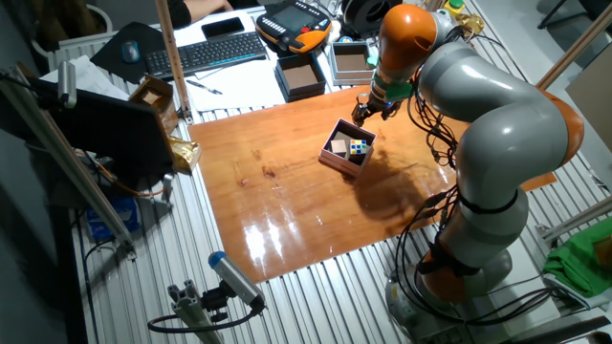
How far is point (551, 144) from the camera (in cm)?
69.6
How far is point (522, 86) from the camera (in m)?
0.78
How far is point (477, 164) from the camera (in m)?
0.71
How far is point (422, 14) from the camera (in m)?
0.96
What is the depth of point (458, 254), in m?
0.90
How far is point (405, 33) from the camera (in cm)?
94.5
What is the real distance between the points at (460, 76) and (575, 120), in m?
0.21
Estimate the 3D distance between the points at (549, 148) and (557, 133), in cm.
2.8
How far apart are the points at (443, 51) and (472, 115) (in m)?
0.14
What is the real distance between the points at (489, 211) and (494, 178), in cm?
10.0
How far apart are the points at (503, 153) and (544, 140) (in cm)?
7.0
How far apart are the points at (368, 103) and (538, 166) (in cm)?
60.2
